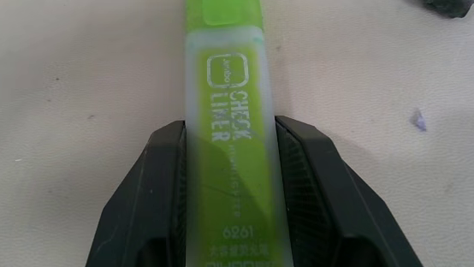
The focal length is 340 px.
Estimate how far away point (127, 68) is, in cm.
12.1
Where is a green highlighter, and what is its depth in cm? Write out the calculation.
Pixel: (228, 153)
Edge pixels: (188, 129), (274, 129)
Apparent span = 274 − 188 = 86 px
True span ≈ 2.2 cm
Depth = focal length × true span ÷ apparent span = 340 × 2.2 ÷ 86 = 8.7 cm
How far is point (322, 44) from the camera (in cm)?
11.9
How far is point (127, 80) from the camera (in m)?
0.119
